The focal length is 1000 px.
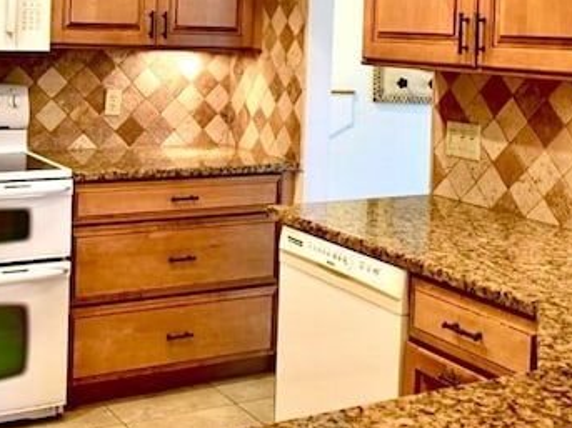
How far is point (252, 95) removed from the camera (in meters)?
4.27

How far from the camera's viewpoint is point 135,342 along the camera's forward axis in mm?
3753

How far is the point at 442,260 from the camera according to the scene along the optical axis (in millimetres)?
2348

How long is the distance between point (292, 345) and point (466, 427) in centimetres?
162

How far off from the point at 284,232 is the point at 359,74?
2446 millimetres

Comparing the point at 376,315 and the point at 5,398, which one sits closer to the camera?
the point at 376,315

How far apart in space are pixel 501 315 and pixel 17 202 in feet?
6.15

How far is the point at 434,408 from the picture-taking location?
4.68 feet

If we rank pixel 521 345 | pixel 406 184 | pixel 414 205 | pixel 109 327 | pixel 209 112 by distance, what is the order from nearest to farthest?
pixel 521 345 → pixel 414 205 → pixel 109 327 → pixel 209 112 → pixel 406 184

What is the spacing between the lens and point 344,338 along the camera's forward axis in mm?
2699

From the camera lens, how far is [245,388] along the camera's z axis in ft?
13.0

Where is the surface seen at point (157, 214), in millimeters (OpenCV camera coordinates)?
(-472, -1, 3705)

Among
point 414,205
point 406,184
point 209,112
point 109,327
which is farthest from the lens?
point 406,184

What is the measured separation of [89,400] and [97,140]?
1.07 m

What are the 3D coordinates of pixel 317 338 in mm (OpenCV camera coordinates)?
(88, 347, 2814)

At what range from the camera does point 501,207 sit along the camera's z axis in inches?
118

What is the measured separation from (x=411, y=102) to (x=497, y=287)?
335 centimetres

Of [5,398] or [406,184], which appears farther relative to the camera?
[406,184]

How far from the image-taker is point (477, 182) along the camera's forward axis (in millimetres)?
3077

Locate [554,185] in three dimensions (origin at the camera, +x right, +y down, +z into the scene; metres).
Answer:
(0.75, -0.08, 2.79)

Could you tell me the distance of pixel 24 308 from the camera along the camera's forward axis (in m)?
3.48

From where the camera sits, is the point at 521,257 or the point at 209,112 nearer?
the point at 521,257

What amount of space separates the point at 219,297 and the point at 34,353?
74cm
